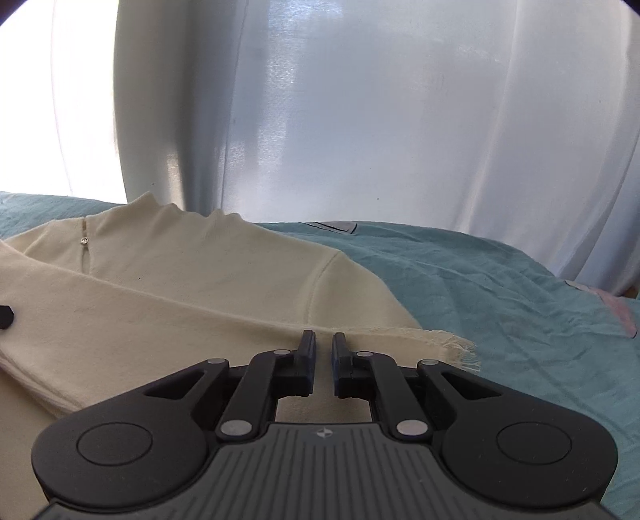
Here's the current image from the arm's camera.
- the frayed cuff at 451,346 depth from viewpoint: 137 mm.
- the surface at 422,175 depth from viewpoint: 358 mm.
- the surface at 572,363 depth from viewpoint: 175 mm.
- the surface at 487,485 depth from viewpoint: 36 mm.
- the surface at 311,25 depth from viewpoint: 253 mm.
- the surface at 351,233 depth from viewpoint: 345 mm.
